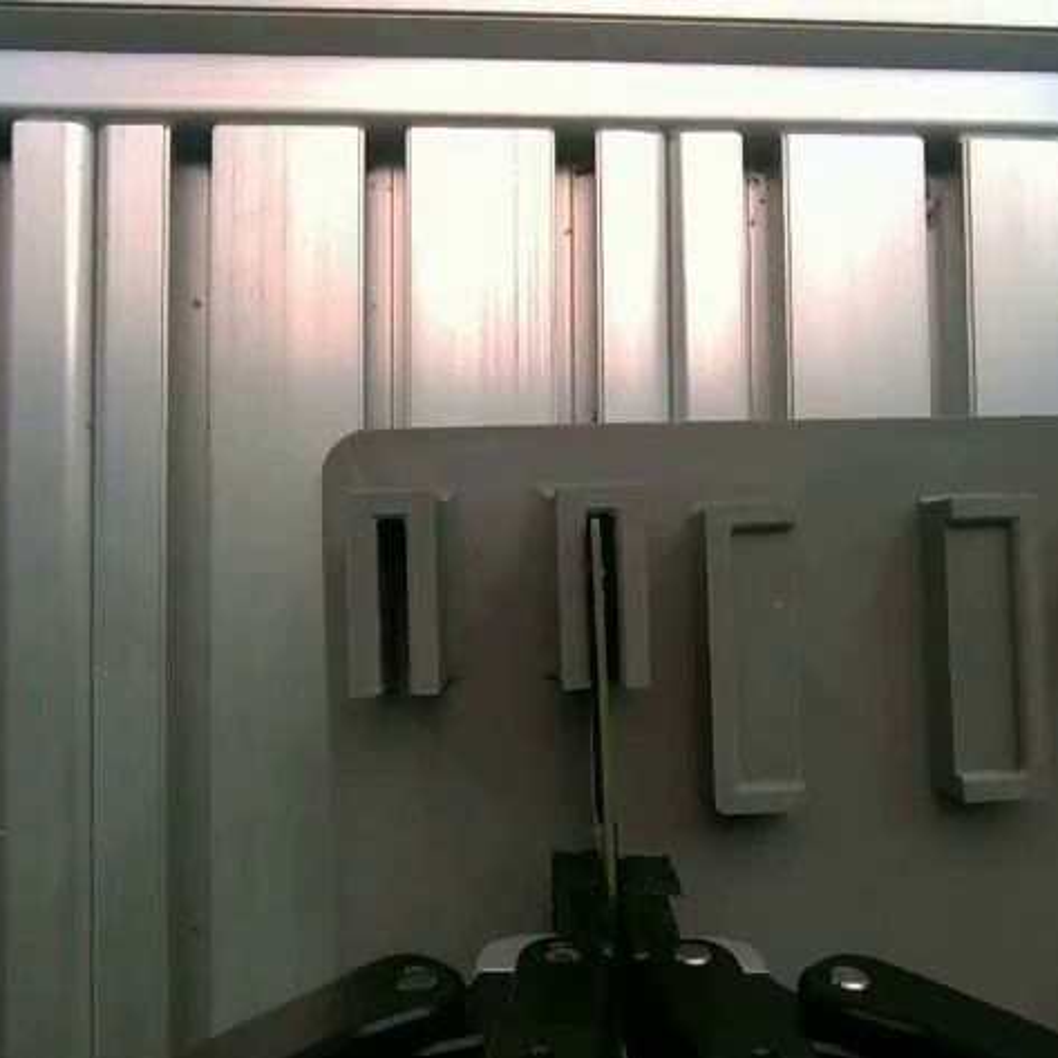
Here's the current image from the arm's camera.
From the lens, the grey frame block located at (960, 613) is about 0.171 meters away.
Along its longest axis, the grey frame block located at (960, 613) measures 0.058 meters.
